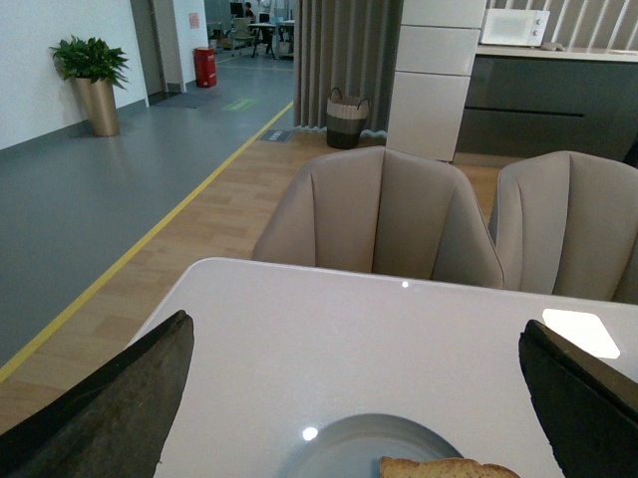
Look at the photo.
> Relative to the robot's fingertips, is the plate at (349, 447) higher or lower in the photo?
lower
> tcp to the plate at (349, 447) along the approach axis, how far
18.5 centimetres
